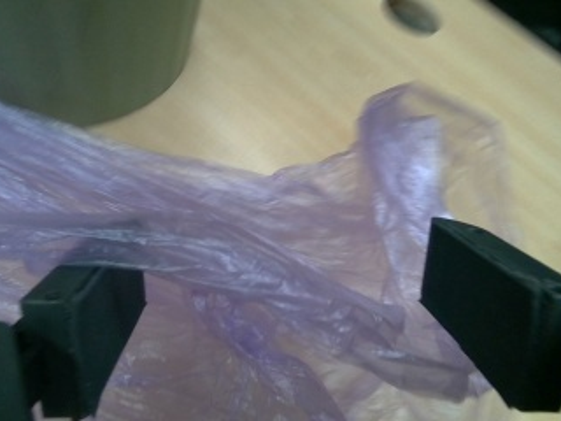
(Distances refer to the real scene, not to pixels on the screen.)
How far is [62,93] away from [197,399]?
13.5cm

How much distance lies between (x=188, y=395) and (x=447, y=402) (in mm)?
115

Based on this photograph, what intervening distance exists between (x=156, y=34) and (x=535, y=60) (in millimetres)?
318

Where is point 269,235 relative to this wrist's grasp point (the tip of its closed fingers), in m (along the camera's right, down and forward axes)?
(-0.005, 0.006, 0.069)

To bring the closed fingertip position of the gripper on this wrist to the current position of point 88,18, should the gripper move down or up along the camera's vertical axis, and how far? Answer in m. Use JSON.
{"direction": "up", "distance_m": 0.075}

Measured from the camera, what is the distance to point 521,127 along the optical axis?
28.2 cm

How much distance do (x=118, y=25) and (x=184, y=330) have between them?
121 millimetres

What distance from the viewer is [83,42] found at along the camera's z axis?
13.6cm

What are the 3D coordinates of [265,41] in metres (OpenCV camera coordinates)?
(-0.010, -0.109, 0.246)

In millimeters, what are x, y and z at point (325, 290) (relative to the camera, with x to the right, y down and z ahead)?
(20, 36, 174)

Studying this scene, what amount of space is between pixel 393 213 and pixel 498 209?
0.255ft

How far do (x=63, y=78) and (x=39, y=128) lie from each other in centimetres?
3.4

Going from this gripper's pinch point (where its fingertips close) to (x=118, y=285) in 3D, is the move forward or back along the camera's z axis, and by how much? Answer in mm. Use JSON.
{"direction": "back", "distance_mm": 35}

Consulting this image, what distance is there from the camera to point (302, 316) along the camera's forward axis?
0.555 ft

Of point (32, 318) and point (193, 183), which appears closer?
point (32, 318)

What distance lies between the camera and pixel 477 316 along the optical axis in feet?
0.263

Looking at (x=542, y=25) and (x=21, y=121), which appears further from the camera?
(x=542, y=25)

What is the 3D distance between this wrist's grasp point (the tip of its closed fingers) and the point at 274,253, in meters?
0.066

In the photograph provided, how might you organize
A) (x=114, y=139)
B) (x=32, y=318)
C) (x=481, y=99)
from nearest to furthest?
(x=32, y=318) → (x=114, y=139) → (x=481, y=99)

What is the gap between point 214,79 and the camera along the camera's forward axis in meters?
0.217

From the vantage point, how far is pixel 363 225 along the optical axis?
0.196m

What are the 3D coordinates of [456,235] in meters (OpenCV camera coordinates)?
(0.038, 0.006, 0.087)

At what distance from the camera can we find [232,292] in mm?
162

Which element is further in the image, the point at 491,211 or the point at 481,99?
the point at 481,99

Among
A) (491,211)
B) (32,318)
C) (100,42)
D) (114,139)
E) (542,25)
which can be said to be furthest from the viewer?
(542,25)

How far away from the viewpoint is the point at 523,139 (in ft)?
0.907

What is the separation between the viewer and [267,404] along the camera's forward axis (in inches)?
5.76
